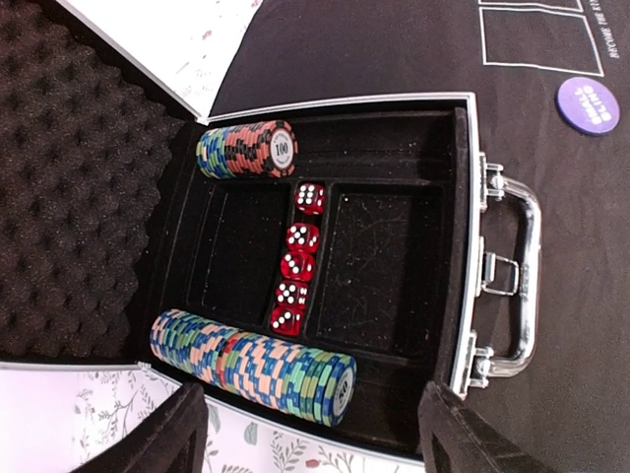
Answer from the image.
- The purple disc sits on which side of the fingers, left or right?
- right
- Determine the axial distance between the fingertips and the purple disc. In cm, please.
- 12.2 centimetres
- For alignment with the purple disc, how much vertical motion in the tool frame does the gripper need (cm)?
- up 9.5 centimetres
